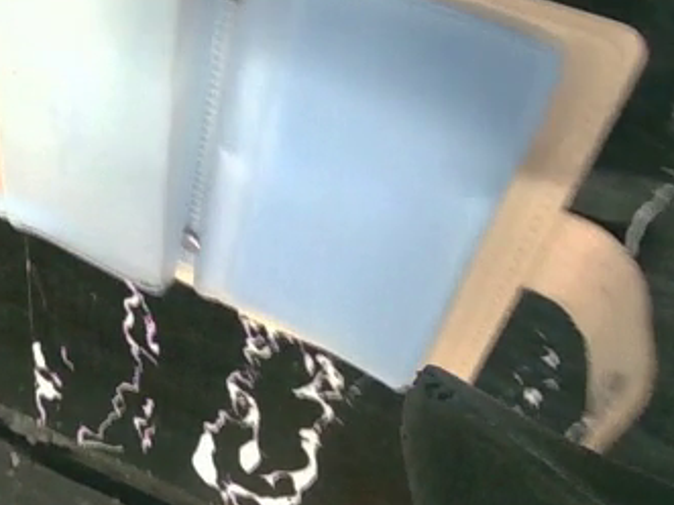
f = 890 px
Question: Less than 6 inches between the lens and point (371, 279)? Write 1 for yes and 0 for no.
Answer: 0

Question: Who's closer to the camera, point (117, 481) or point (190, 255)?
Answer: It's point (190, 255).

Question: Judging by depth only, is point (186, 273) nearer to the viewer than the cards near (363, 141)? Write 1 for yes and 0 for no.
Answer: 0

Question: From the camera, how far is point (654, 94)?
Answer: Point (654, 94) sits about 7.0 inches away.

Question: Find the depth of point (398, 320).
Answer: About 8.5 inches from the camera.

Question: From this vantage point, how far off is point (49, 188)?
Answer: I'd estimate 8.9 inches.

